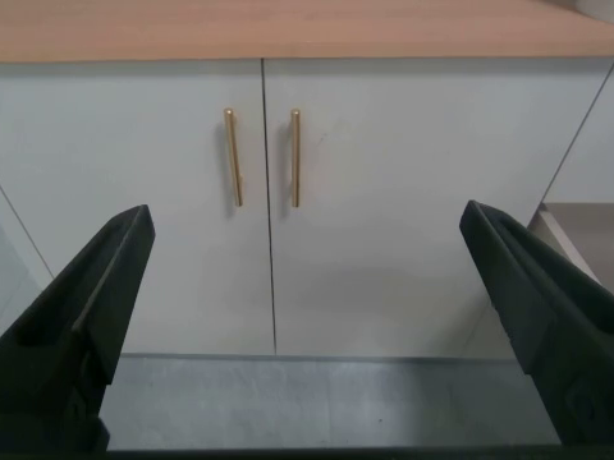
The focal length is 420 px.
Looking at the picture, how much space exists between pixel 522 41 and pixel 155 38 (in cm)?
39.3

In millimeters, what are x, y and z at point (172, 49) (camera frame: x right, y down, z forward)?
(-146, -195, 437)

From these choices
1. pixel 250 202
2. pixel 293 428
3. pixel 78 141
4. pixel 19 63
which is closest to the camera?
pixel 19 63

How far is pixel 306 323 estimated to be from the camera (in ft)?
2.661

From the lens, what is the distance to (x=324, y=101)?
0.498 metres

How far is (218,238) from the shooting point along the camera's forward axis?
0.644 m

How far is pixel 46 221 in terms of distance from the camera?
1.982 feet

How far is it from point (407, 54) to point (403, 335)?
579 mm

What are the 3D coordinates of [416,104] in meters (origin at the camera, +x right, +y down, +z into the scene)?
(0.130, -0.151, 0.508)

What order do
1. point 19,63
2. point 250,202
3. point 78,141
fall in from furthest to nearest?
point 250,202
point 78,141
point 19,63

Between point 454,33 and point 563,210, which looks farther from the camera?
point 563,210

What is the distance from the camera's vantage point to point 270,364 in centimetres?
97.5

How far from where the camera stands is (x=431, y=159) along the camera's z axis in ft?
1.847

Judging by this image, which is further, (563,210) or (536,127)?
(563,210)

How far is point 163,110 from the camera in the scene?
1.619 ft

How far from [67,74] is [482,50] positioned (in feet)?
1.523

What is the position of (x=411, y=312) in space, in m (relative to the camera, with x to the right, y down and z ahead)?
(0.196, 0.158, 0.803)

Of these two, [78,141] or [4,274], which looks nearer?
[78,141]

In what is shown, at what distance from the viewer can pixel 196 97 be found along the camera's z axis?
0.486 meters

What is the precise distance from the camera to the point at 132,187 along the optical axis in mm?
570

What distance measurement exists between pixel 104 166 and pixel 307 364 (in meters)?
0.657

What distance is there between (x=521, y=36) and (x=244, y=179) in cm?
36.4

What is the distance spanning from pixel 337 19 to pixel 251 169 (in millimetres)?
211
